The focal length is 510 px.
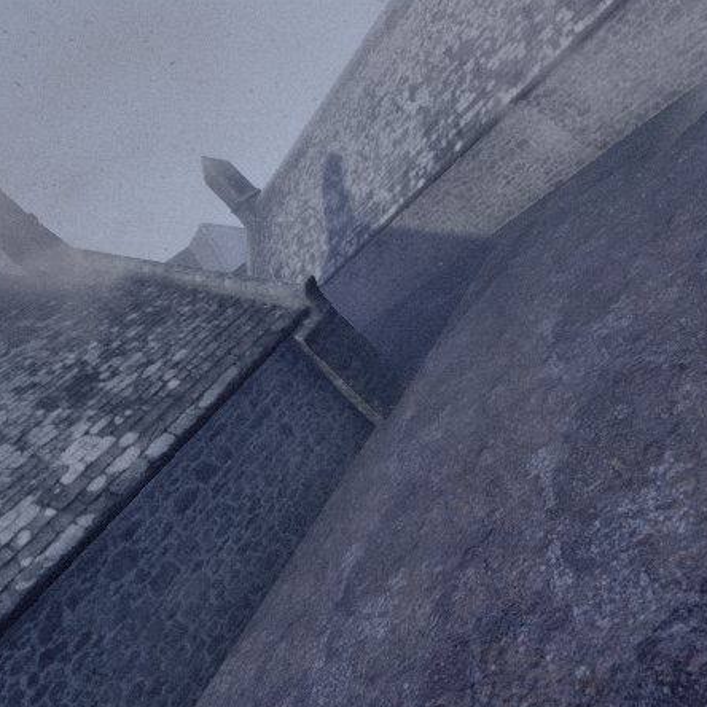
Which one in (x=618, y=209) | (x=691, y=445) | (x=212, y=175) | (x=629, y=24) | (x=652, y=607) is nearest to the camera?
(x=652, y=607)

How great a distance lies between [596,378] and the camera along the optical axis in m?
5.90

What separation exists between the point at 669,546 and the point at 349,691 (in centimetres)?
348

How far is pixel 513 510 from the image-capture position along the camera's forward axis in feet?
17.4

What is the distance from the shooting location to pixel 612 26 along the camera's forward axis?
39.8ft

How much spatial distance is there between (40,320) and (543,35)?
1481 centimetres

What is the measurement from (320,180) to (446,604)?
22.3 meters

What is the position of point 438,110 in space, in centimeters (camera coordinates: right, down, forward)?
(299, -839, 1715)

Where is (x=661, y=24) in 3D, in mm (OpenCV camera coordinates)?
(7488, -7981, 11589)

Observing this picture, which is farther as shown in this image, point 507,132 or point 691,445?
point 507,132

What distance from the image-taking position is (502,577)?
4.71 metres

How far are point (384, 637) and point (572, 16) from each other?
48.8ft

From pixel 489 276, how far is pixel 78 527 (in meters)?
10.5

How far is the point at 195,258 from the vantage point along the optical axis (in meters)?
41.9

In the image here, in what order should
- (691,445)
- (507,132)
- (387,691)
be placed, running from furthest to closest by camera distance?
(507,132) > (387,691) > (691,445)

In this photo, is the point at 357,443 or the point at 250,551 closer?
the point at 250,551

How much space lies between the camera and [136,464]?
8.51 meters

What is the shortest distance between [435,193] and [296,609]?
1437 centimetres

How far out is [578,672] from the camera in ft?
11.3

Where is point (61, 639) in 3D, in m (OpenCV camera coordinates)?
(-3.90, 3.84, 7.31)

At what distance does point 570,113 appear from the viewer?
13.9 metres

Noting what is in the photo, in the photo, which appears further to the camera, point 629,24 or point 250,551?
point 629,24

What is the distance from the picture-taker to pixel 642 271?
697 cm
